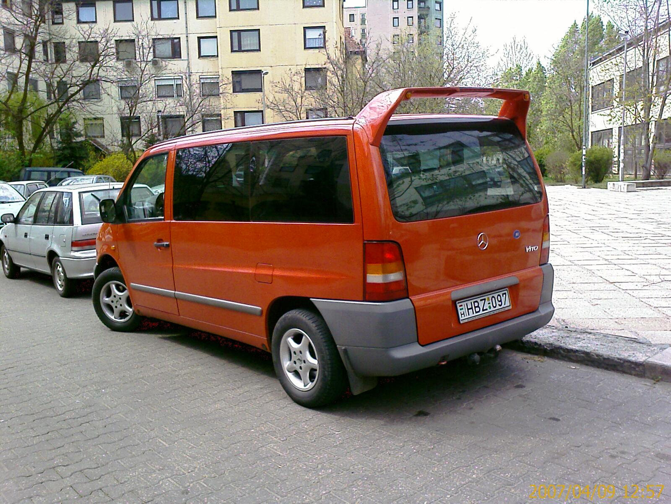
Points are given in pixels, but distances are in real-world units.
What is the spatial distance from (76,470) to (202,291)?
2.04 metres

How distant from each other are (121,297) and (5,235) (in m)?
5.68

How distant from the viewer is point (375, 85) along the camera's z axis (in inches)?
936

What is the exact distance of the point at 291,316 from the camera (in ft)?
15.4

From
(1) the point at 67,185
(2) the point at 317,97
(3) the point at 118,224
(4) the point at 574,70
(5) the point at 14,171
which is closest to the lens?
(3) the point at 118,224

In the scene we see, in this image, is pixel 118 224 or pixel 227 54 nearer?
pixel 118 224

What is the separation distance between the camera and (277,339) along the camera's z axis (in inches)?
191

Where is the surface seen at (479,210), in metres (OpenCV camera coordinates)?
(1.02, -0.29, 4.64)

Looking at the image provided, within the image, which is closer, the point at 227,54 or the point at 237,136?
the point at 237,136

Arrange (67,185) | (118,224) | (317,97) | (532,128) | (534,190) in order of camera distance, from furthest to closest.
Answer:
(532,128) → (317,97) → (67,185) → (118,224) → (534,190)

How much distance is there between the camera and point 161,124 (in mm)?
43781

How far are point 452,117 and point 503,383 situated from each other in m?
2.05

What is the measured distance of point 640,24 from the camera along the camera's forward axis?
30.2 m

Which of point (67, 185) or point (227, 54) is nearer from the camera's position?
point (67, 185)

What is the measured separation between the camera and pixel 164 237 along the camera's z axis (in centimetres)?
600

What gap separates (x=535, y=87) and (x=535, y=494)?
60.9m

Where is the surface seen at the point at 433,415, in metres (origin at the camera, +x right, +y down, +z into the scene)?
(0.66, 1.11, 4.49)

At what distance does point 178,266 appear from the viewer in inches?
231

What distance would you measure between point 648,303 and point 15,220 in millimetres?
9453

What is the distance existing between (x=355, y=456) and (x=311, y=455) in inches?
10.3

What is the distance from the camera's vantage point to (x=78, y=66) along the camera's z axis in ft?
147

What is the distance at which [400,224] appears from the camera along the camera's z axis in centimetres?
421

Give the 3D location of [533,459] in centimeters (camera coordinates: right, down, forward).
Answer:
(112, 117, 374)
